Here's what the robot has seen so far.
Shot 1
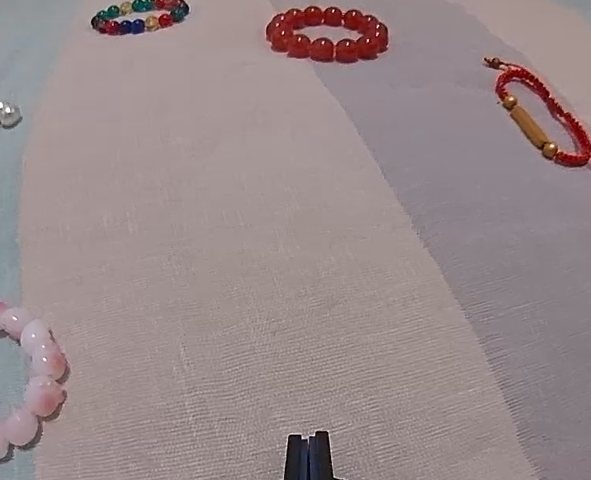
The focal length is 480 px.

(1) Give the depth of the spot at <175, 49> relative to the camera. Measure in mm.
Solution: 272 millimeters
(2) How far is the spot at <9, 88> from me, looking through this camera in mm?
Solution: 253 millimeters
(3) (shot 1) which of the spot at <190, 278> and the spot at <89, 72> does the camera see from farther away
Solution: The spot at <89, 72>
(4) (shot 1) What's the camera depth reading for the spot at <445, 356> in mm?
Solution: 147 millimeters
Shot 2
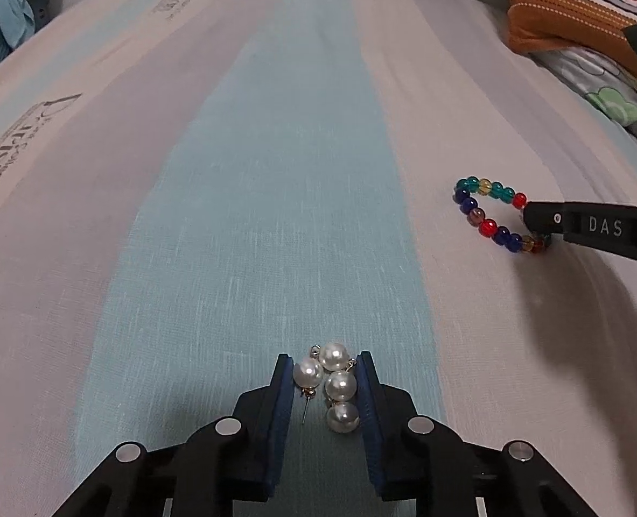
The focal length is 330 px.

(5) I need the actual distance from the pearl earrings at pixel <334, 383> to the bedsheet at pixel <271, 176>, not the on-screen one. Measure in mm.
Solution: 123 millimeters
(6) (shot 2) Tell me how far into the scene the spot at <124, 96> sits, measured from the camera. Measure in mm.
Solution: 259 millimeters
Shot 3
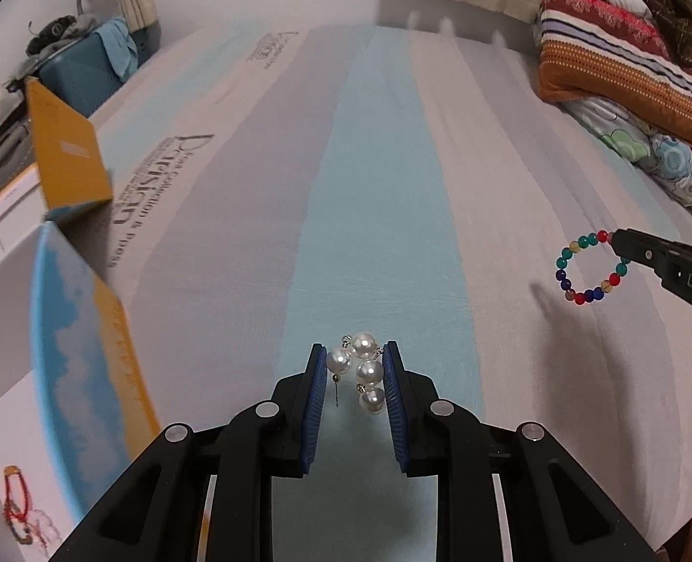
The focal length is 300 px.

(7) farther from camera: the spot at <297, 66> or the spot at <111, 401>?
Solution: The spot at <297, 66>
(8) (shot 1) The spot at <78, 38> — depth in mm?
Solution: 296 millimeters
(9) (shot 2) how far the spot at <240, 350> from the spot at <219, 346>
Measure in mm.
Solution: 9 millimeters
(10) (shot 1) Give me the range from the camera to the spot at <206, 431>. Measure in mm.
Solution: 128 millimeters
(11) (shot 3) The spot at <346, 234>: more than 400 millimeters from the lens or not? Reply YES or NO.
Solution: NO
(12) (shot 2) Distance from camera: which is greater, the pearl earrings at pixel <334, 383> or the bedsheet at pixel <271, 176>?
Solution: The bedsheet
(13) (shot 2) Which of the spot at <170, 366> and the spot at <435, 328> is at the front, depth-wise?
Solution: The spot at <170, 366>
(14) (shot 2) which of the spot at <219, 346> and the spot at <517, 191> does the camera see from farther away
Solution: The spot at <517, 191>
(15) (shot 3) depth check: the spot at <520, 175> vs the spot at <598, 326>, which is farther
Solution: The spot at <520, 175>
